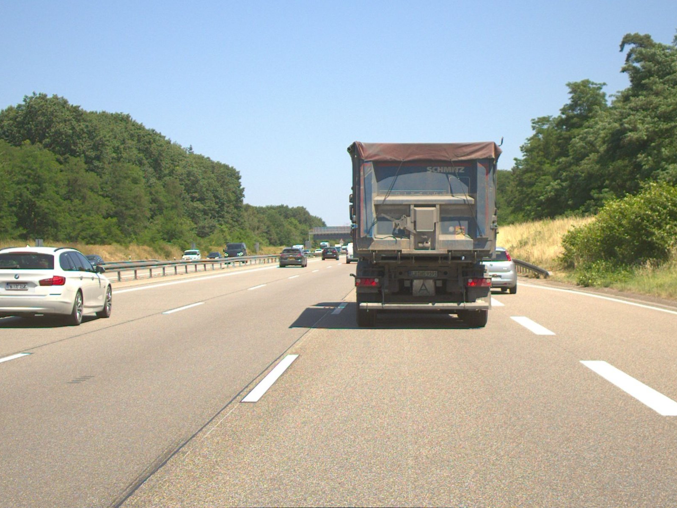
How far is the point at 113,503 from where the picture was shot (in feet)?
28.4

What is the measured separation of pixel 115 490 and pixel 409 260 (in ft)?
52.0

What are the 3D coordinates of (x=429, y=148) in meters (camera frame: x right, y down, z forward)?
(1.53, -1.77, 24.43)

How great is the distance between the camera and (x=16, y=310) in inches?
955

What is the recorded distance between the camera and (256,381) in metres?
16.3

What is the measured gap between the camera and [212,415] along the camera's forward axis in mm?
13113

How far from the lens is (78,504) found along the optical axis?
8621 millimetres

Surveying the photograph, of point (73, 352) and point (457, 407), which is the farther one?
point (73, 352)

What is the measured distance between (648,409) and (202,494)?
5980mm

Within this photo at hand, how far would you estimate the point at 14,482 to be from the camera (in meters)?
9.45

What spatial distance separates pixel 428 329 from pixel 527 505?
685 inches

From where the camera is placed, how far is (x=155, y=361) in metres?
19.1

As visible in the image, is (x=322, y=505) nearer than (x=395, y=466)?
Yes

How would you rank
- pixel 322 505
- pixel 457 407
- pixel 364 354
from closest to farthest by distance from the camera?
pixel 322 505 → pixel 457 407 → pixel 364 354

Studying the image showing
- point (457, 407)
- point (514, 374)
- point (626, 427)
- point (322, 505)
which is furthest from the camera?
point (514, 374)

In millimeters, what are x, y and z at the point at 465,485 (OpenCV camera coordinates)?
(814, 1472, 9296)

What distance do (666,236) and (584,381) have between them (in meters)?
33.6

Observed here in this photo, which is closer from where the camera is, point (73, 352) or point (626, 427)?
point (626, 427)

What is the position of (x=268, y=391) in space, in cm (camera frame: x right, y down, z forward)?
(-73, 143, 1509)

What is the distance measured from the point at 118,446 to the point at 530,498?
11.7ft

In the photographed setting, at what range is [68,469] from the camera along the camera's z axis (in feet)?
32.8

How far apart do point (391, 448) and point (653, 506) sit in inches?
113

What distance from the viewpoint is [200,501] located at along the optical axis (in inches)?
342
